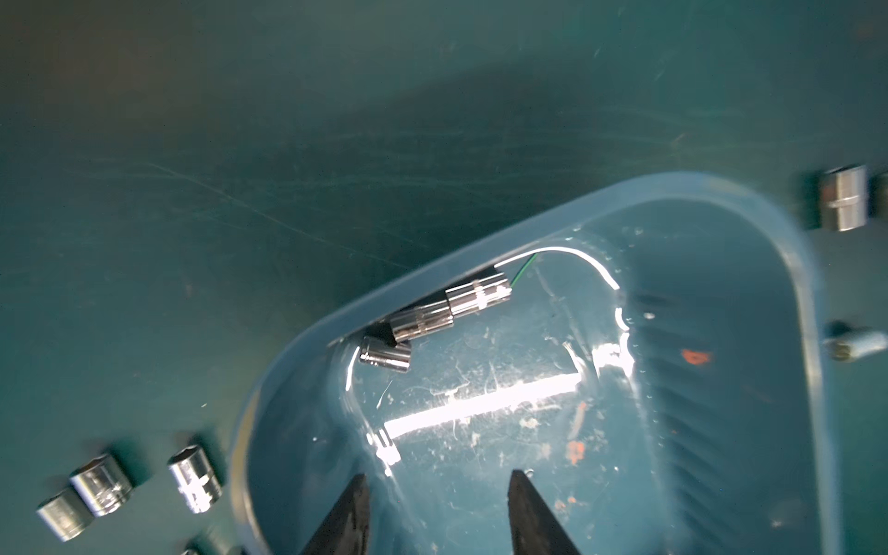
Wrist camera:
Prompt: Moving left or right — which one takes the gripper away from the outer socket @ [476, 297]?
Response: Left

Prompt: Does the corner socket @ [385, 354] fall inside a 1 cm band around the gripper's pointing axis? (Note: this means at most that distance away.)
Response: No

